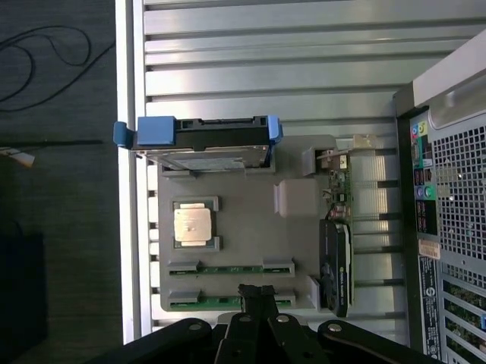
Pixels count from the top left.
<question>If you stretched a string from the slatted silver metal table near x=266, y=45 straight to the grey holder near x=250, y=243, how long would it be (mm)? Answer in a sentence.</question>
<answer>My estimate is 249 mm.</answer>
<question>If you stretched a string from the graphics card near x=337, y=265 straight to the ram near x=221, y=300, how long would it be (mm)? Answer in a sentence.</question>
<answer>My estimate is 143 mm.</answer>
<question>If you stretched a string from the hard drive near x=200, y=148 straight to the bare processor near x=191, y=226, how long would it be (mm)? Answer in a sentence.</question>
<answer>My estimate is 154 mm.</answer>
